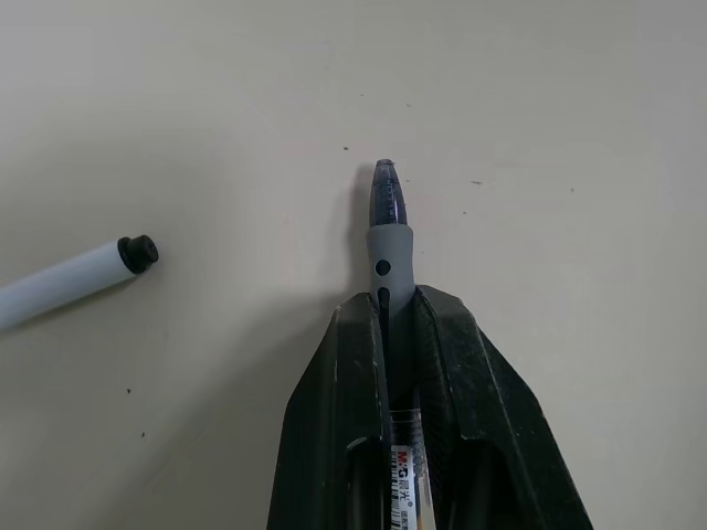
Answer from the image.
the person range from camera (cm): No person in view
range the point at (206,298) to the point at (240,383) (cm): 2
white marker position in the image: (69,278)
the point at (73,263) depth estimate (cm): 10
